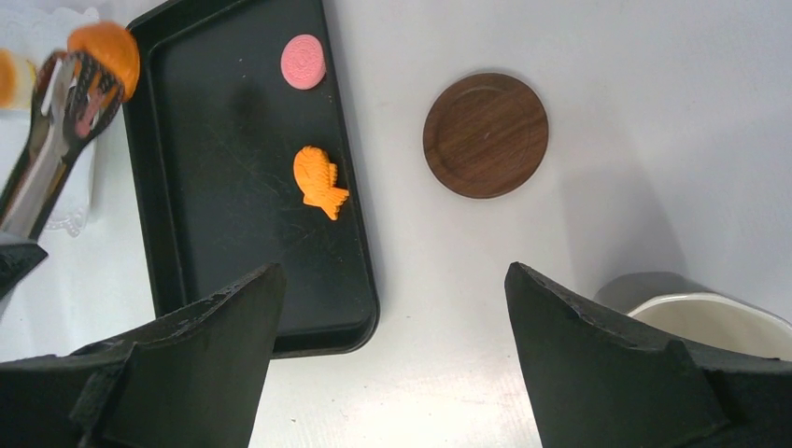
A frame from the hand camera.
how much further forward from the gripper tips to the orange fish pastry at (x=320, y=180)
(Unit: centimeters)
Roughly 15.2 centimeters
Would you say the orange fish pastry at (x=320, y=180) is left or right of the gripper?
Left
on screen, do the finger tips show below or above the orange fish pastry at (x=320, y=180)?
Below
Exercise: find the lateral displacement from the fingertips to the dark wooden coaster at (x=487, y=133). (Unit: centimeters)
Right by 6.4 centimeters
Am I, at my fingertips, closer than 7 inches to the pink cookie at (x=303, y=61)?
Nope
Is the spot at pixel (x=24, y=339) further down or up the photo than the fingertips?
Down
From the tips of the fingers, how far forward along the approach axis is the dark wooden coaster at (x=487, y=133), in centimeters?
Roughly 14.9 centimeters
